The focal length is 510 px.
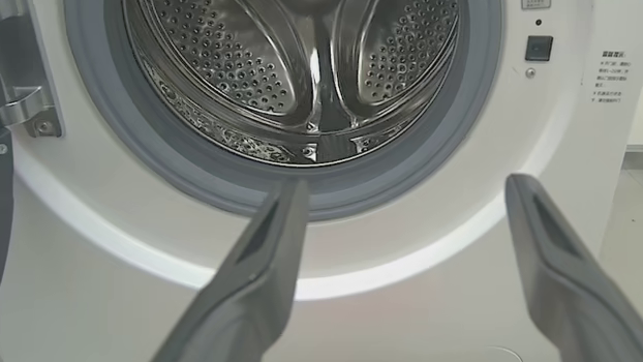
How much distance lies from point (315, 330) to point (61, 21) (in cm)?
36.8

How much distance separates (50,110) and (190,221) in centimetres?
14.6

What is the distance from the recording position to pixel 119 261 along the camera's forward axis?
0.488 m

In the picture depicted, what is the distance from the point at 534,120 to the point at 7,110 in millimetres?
413

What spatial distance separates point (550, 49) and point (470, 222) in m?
0.180

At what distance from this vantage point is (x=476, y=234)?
1.592 ft

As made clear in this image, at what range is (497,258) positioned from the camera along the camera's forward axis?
1.668 ft

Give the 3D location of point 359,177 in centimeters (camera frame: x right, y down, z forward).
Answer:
(3.6, -0.4, 47.1)

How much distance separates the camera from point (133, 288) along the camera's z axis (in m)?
0.505

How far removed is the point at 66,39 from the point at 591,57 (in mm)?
415

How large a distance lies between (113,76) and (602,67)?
39.8cm

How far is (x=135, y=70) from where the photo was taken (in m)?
0.443

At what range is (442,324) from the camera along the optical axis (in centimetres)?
56.2

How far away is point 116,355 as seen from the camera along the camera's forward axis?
557mm

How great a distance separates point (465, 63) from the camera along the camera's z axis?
16.12 inches

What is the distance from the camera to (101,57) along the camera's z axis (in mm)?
404

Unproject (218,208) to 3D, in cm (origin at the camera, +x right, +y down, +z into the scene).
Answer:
(-9.1, 2.4, 48.1)

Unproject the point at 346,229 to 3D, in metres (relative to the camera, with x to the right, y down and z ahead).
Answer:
(0.026, 0.045, 0.494)
